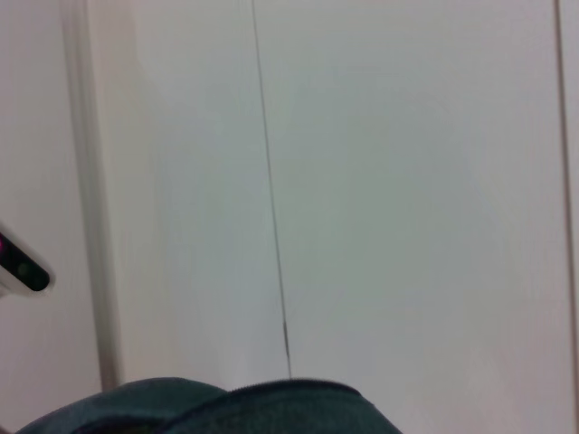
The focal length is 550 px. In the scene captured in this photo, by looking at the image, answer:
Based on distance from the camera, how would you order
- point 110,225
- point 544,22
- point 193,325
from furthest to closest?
1. point 110,225
2. point 193,325
3. point 544,22

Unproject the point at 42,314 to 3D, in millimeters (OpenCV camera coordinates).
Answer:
(-577, 218, 1260)

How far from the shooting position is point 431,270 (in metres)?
0.466

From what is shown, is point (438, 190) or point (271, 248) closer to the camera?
point (438, 190)

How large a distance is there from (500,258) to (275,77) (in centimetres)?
32.8

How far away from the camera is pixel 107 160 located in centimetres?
113.7

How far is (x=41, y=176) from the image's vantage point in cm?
124.4

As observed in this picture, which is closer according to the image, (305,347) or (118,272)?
(305,347)

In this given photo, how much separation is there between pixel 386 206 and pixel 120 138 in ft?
2.333

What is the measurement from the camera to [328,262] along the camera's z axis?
0.576m

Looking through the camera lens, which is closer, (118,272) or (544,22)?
(544,22)

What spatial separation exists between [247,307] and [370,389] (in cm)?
23.8

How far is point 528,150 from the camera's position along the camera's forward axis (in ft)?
1.253

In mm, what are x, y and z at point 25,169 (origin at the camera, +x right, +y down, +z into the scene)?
(-601, -109, 1233)

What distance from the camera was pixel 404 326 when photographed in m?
0.500

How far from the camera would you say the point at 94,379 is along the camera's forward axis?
51.98 inches

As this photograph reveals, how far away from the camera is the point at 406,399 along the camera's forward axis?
514 mm

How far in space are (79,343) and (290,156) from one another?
0.926m

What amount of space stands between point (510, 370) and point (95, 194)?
3.393 feet

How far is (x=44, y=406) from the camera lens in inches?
50.66

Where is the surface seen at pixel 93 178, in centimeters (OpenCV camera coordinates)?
(-45.3, -9.0, 123.7)

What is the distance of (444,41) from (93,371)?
118.6 centimetres

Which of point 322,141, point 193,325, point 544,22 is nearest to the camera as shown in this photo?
point 544,22
